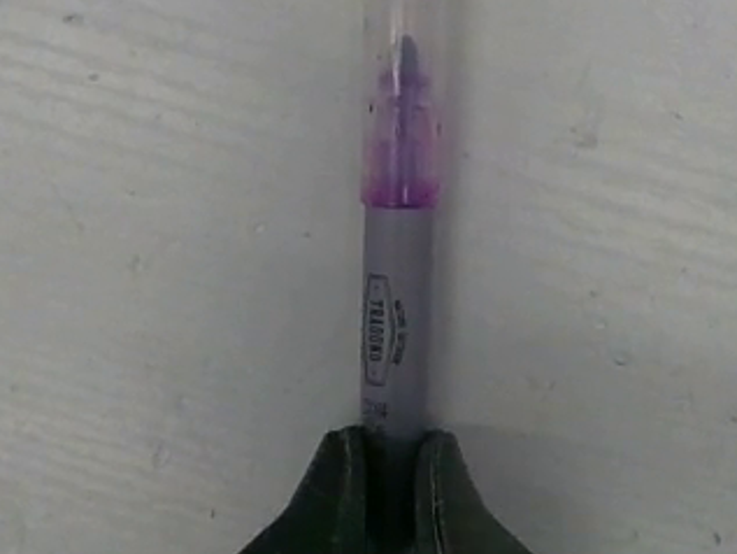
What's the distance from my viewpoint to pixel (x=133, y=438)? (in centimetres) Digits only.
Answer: 15.4
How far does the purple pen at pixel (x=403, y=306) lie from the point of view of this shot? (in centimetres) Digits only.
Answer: 13.9
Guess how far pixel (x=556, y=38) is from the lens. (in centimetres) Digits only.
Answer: 13.9
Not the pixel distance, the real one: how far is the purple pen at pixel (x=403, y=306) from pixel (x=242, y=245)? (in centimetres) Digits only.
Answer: 2.9
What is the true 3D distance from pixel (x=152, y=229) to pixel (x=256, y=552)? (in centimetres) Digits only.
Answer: 7.4
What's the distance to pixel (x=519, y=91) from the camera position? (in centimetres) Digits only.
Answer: 14.1
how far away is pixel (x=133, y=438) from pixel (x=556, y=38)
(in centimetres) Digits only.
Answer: 9.4
